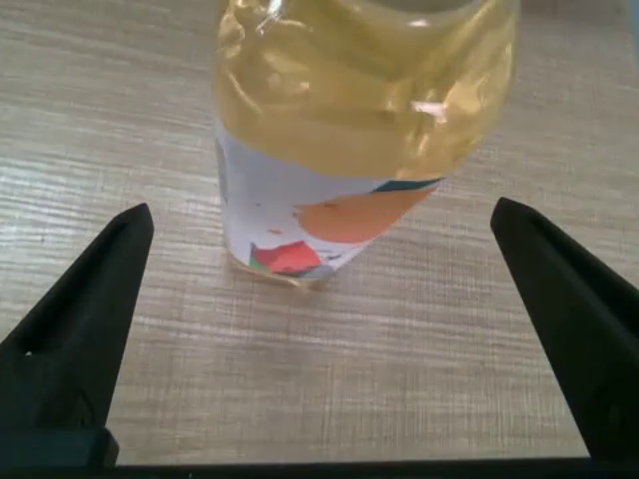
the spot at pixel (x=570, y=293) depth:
3.7 inches
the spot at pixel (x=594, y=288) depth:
3.7 inches
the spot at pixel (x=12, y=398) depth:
2.5 inches
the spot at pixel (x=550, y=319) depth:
3.9 inches
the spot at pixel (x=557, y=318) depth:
3.9 inches
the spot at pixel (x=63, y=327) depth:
3.1 inches
